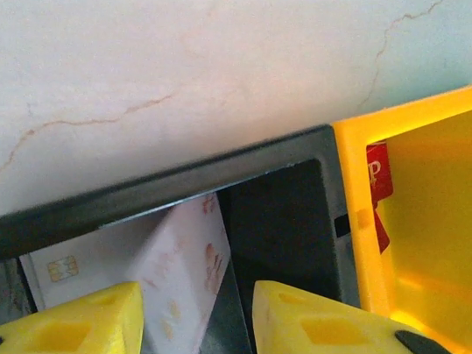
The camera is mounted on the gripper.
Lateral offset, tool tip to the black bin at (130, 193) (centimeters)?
1.7 centimeters left.

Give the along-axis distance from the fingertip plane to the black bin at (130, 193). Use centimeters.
0.7 centimeters.

